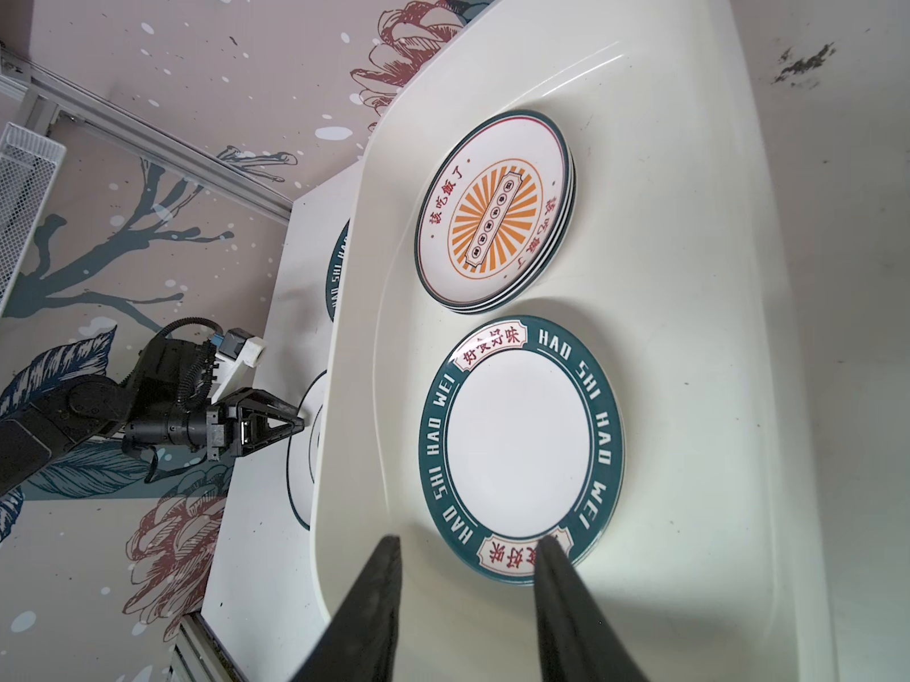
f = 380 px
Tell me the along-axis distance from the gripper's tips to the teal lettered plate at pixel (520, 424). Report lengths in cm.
approximately 18 centimeters
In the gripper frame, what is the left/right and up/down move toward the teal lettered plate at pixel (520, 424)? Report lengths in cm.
right by 4 centimeters and down by 11 centimeters
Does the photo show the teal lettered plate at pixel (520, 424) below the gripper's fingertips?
no
